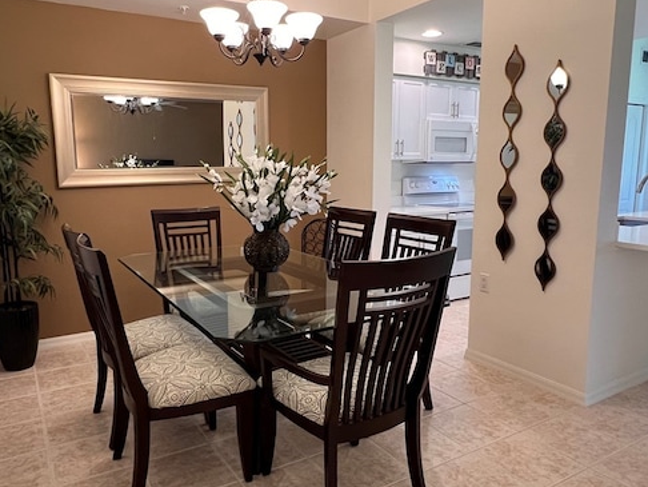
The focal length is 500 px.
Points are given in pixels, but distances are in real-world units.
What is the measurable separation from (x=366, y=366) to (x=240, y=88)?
3.00 metres

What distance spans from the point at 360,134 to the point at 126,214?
6.58 ft

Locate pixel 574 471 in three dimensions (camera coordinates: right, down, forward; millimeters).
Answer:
(1056, 968, 2229)

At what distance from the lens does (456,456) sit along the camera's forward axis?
2.31 meters

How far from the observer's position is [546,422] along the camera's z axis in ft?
8.67

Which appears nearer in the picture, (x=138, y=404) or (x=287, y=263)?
(x=138, y=404)

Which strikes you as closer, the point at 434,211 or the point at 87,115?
the point at 87,115

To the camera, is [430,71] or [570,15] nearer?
[570,15]

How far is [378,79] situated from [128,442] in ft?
10.3

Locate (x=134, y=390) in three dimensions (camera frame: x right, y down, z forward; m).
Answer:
(-0.70, 0.54, 1.80)

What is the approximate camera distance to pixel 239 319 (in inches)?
78.0

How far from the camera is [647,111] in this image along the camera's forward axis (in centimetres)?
598

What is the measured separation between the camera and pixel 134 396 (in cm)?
181

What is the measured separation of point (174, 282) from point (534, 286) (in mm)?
2042

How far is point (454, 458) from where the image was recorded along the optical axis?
2301mm

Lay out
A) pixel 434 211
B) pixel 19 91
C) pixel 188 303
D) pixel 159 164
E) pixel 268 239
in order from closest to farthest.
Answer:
pixel 188 303 < pixel 268 239 < pixel 19 91 < pixel 159 164 < pixel 434 211

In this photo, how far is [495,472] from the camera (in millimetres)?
2202

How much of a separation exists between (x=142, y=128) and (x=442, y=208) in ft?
9.48

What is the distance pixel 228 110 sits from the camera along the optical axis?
4.06m

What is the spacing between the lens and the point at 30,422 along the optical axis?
2.49 meters

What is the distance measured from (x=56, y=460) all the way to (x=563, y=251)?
2745 millimetres

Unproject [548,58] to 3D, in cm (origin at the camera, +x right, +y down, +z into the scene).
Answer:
(121, -101, 278)

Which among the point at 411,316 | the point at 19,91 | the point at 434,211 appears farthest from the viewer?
the point at 434,211
